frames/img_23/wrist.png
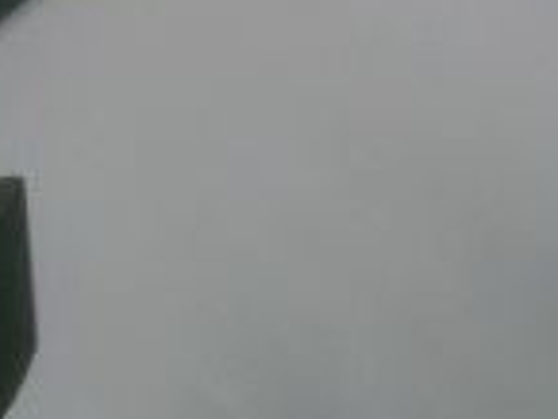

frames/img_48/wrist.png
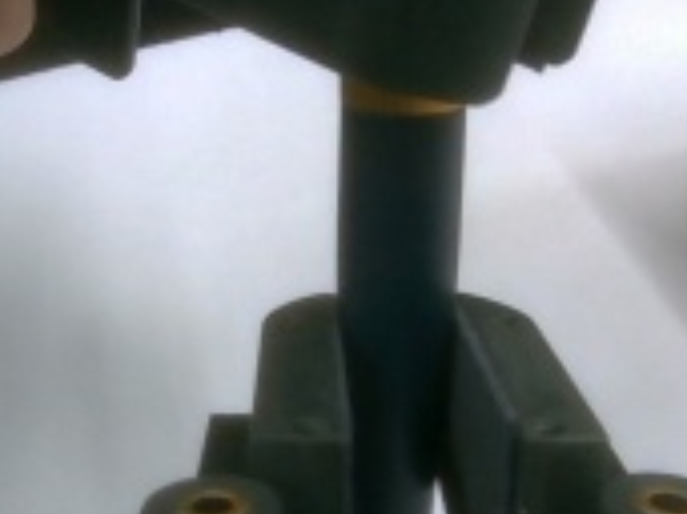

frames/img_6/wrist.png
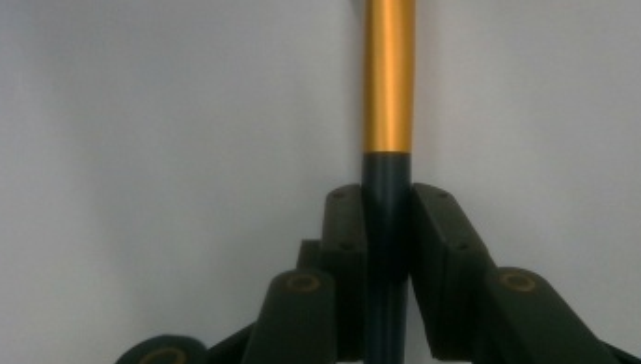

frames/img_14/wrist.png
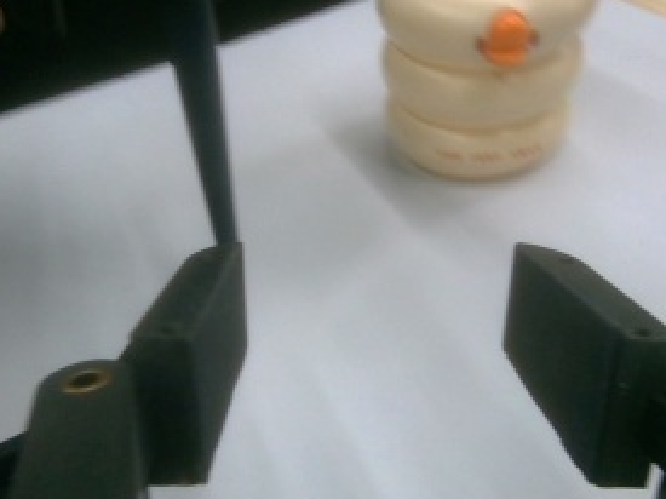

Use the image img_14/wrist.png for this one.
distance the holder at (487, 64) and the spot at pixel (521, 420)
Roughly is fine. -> approx. 15 centimeters
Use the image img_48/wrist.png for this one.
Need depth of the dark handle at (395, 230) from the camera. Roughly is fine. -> approx. 9 centimeters
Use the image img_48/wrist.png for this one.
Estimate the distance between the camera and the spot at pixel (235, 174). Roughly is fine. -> approx. 33 centimeters
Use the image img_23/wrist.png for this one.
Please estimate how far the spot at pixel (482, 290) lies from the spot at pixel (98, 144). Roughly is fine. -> approx. 11 centimeters
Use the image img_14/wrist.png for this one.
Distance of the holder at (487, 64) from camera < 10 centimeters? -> no
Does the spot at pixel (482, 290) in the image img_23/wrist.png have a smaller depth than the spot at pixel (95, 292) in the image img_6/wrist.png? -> no
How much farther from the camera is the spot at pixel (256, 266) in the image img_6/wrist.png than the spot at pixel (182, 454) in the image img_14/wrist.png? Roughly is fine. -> 5 centimeters
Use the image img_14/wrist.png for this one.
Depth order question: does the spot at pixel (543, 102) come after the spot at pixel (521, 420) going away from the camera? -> yes
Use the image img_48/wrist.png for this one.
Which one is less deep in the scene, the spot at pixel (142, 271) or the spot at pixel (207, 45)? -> the spot at pixel (142, 271)
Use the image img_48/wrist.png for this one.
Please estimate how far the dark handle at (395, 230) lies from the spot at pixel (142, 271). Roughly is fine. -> approx. 22 centimeters
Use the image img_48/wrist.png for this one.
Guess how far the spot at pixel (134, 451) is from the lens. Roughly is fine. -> approx. 24 centimeters
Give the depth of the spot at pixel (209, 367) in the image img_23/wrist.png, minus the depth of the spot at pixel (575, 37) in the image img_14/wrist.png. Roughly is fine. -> -6 centimeters
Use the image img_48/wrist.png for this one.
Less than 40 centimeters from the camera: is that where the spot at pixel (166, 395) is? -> yes
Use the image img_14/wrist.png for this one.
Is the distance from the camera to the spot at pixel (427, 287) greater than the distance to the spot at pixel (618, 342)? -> yes
